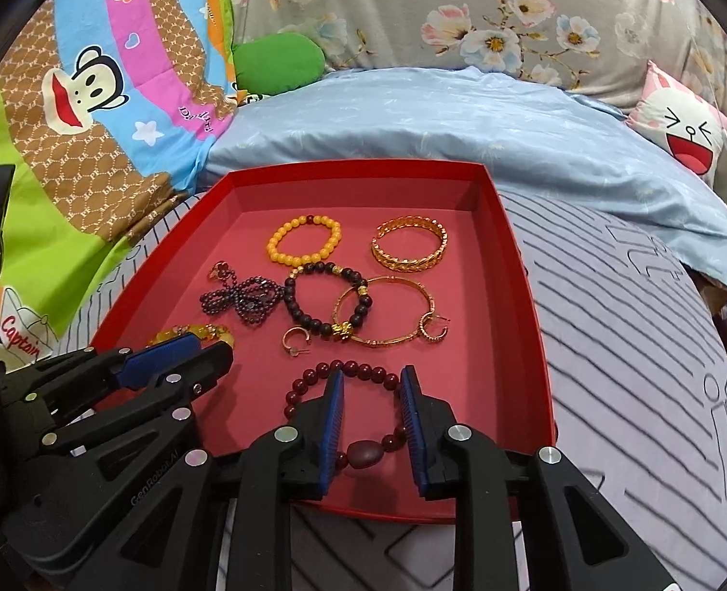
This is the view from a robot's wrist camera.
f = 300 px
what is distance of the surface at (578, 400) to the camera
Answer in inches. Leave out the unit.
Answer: 4.9
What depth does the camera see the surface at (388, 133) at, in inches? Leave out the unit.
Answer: 13.7
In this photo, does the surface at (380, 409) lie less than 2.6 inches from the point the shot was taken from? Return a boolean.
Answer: False
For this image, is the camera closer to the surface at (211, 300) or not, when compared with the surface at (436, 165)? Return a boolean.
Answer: True
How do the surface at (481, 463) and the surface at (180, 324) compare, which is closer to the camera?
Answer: surface at (481, 463)
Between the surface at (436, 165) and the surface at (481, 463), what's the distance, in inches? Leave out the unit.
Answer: 9.1
